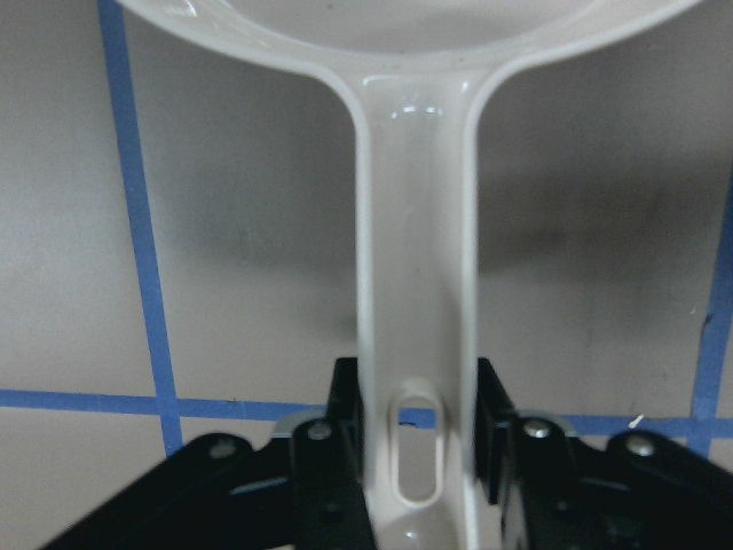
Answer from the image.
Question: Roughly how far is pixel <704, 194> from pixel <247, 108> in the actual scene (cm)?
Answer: Approx. 18 cm.

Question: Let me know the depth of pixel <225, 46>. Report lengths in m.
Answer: Approx. 0.19 m.

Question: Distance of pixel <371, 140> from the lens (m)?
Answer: Approx. 0.17 m.

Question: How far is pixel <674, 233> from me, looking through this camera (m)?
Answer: Approx. 0.21 m.

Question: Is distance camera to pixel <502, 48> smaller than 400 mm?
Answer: Yes.

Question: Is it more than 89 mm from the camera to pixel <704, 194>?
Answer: Yes.

